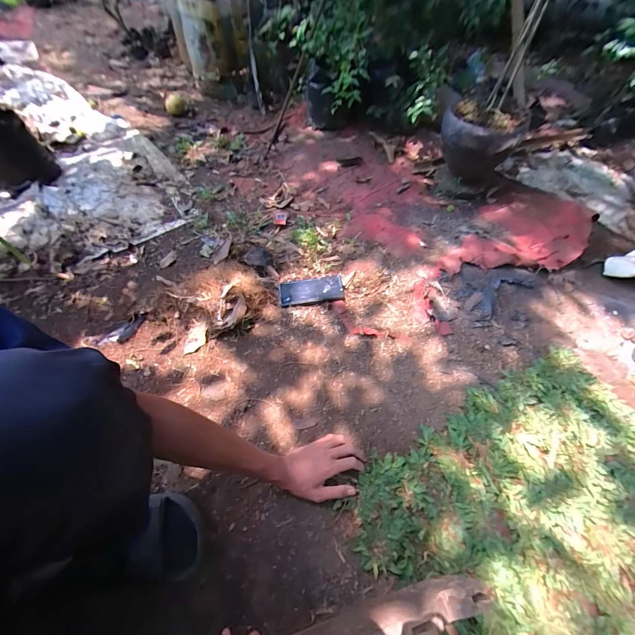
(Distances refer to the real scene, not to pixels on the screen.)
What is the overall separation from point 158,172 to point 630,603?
1.62m

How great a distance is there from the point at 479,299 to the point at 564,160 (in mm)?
812

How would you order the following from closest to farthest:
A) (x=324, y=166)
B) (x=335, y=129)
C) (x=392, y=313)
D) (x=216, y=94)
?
(x=392, y=313)
(x=324, y=166)
(x=335, y=129)
(x=216, y=94)

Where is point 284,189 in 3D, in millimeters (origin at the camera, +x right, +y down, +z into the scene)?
(-121, -469, 1099)

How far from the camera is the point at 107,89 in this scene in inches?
58.92

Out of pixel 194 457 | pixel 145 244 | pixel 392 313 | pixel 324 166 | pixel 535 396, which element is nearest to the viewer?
pixel 194 457

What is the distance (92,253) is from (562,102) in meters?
2.06

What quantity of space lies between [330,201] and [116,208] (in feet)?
2.38

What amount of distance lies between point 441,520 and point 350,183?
40.57 inches

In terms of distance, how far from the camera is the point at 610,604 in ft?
1.49

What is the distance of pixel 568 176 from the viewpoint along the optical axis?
1079 mm

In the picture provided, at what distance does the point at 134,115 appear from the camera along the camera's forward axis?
53.29 inches

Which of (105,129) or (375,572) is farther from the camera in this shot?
(105,129)

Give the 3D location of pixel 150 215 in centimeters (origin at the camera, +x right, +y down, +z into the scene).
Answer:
(-56.2, -34.5, 101.1)

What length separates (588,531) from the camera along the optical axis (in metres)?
0.51

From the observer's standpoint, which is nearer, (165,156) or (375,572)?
(375,572)

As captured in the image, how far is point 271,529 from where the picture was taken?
0.50m

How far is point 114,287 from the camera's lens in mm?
817

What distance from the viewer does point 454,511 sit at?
1.734ft

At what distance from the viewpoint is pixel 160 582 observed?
0.42 meters

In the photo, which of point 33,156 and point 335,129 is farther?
point 335,129

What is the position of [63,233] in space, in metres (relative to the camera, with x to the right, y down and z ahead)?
(-0.785, -0.260, 0.928)

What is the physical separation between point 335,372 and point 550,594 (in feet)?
1.61
